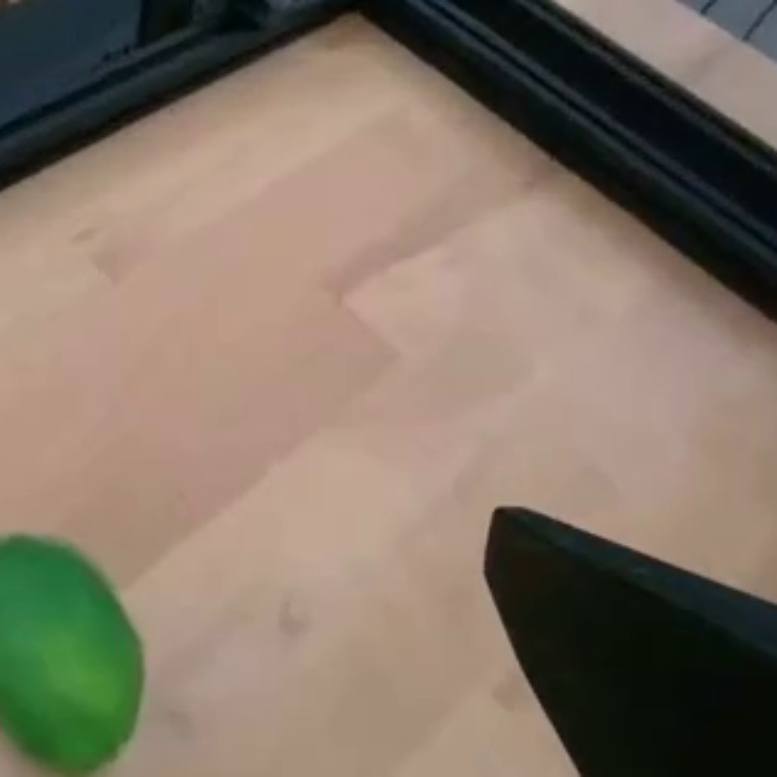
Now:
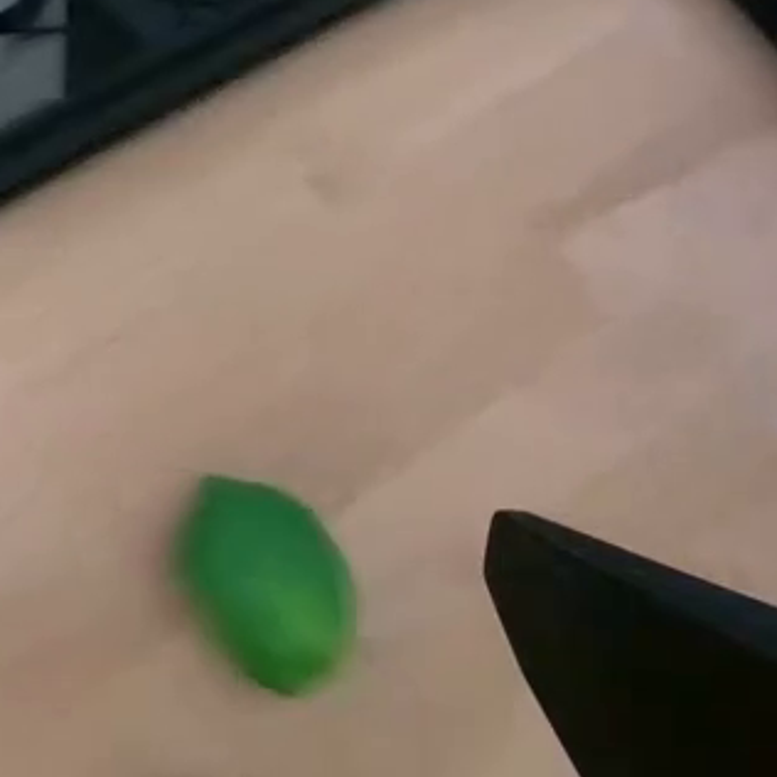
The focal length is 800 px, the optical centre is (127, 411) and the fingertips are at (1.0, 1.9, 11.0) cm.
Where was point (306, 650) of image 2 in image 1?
[85, 715]
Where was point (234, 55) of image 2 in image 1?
[15, 154]
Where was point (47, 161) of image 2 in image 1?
out of view
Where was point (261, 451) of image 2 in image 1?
[53, 511]
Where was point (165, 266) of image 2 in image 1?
out of view
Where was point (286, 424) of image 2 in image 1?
[79, 487]
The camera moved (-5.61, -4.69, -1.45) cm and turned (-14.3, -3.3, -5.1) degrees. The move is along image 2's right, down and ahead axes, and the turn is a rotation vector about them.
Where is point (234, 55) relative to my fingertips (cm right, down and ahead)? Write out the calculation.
Same point in image 1: (15, 154)
Lens distortion: small
Without the rotation = (15, 154) rotated by (14.3, 3.3, 5.1) degrees = (86, -97)
Shift in y = -97 − 55 = -152 px
Pixels from centre = -97 − 411 = -508 px
Depth = (focal length × move down − pixels from centre × move ahead) / shift = (800 × (-4.69) − (-508) × (-1.45)) / (-152) = (-3752 − 736.6) / (-152) = -4488.6 / (-152) = 29.5 cm
Right of the camera = (x − centre x) × depth / focal length = (234 − 127) × 29.5 / 800 = 3.9 cm
Down from the camera = (y − centre y) × depth / focal length = (55 − 411) × 29.5 / 800 = -13.1 cm
From the fingertips = (right, down, depth) − fingertips = (3.9, -13.1, 29.5) − (1.0, 1.9, 11.0) = (2.9, -15.0, 18.5) cm
Between the fingers? no
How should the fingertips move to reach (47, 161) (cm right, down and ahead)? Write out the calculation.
Same point in image 1: out of view, so can't triangulate
Depth by eye ≈ 28.3 cm
Right of the camera = (x − centre x) × depth / focal length = (47 − 127) × 28.3 / 800 = -2.8 cm
Down from the camera = (y − centre y) × depth / focal length = (161 − 411) × 28.3 / 800 = -8.8 cm
From the fingertips = (right, down, depth) − fingertips = (-2.8, -8.8, 28.3) − (1.0, 1.9, 11.0) = (-3.8, -10.7, 17.3) cm
Between the fingers? no
